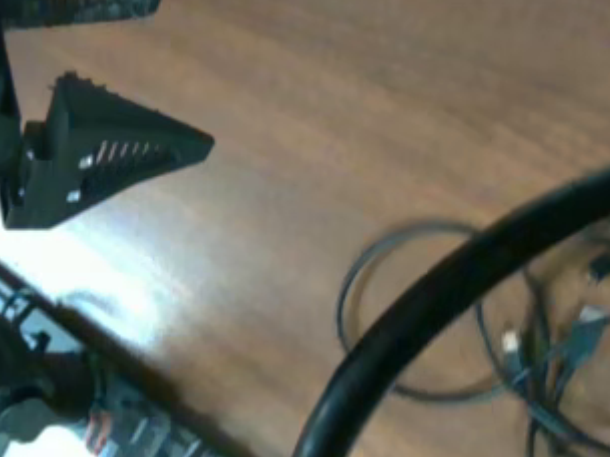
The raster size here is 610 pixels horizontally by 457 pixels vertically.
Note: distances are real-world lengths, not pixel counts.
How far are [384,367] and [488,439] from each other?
41.8 cm

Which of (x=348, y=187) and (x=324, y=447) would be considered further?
(x=348, y=187)

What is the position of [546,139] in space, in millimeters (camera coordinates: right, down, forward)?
(176, -64, 484)

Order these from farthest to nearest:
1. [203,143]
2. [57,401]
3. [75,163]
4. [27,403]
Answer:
1. [57,401]
2. [27,403]
3. [203,143]
4. [75,163]

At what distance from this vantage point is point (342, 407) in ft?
0.254

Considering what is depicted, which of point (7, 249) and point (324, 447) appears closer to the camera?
point (324, 447)

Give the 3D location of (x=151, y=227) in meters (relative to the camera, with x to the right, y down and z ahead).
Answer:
(-0.142, 0.000, 0.601)

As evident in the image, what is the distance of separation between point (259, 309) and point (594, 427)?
0.877ft

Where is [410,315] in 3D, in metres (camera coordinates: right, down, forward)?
(0.013, 0.011, 0.080)

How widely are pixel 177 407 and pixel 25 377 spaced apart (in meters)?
0.145

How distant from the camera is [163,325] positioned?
0.576 metres

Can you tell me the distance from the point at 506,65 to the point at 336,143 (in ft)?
0.472

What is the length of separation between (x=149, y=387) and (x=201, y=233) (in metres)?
0.145

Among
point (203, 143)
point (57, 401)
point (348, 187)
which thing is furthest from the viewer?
point (348, 187)

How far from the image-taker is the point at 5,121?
0.785 feet

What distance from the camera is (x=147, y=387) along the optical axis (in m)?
0.569

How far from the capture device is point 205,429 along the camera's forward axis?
54.0cm

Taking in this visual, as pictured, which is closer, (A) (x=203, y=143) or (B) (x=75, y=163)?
(B) (x=75, y=163)

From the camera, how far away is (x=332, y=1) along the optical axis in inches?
22.68

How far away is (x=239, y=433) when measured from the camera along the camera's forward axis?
0.528 m

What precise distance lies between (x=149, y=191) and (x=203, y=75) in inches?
4.67

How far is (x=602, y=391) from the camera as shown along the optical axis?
1.427ft

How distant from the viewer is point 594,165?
467mm
